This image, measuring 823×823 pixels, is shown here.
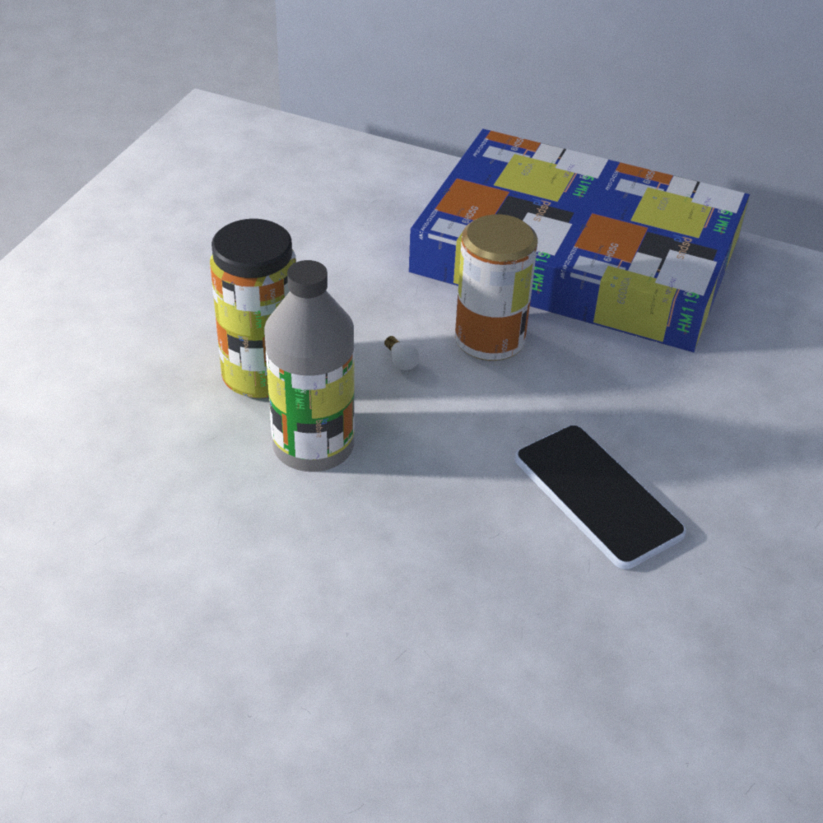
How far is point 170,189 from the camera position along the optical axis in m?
1.317

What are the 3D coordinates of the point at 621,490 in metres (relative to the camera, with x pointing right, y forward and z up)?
(0.173, 1.014, -0.065)

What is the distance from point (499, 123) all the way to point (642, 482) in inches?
28.27

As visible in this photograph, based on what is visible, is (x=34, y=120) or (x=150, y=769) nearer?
(x=150, y=769)

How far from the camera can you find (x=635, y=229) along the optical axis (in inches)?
47.20

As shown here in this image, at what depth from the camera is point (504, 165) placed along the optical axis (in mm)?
1272

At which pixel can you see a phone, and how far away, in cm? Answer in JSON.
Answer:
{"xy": [600, 496], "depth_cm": 100.8}

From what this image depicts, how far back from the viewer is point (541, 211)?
1.215 meters

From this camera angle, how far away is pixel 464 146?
164.4 cm

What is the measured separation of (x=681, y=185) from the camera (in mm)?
1255

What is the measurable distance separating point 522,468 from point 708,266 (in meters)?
0.289

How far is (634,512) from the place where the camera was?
99.7 centimetres

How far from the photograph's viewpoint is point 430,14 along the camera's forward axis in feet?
5.048

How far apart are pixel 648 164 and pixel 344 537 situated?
784mm

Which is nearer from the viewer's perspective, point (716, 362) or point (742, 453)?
point (742, 453)

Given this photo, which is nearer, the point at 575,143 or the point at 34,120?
the point at 575,143

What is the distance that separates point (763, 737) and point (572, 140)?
0.913 meters

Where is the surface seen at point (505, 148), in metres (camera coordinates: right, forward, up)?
(0.099, 1.295, 0.276)

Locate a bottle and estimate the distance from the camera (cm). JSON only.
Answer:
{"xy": [310, 373], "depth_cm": 95.2}
